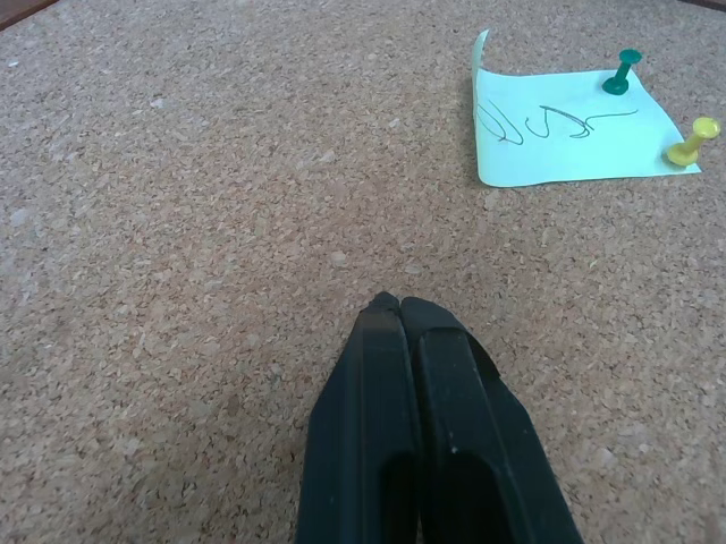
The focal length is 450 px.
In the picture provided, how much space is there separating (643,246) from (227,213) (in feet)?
0.373

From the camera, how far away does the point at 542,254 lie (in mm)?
117

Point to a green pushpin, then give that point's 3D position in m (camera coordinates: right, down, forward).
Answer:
(619, 73), at (0.086, -0.068, 0.146)

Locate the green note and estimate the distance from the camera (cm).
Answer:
(566,126), 14.2 cm

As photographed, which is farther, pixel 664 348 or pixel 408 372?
pixel 664 348

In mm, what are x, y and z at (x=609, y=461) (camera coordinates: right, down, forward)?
(51, 39, 90)

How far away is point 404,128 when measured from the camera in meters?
0.141

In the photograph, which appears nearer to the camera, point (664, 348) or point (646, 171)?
point (664, 348)

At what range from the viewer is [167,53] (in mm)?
159

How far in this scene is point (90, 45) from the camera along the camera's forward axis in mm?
161

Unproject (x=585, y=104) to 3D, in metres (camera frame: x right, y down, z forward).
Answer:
(0.075, -0.058, 0.148)

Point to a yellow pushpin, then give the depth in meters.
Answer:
[692, 141], 0.125 meters

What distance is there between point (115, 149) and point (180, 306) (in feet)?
0.205

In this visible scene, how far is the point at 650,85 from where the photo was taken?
15.5 cm

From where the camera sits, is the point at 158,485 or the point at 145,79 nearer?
the point at 158,485

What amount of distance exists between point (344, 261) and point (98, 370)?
0.062 m

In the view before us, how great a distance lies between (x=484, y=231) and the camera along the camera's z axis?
0.120 metres

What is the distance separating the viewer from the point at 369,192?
0.127m

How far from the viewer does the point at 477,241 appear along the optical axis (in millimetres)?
119

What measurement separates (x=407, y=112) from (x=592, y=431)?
106mm
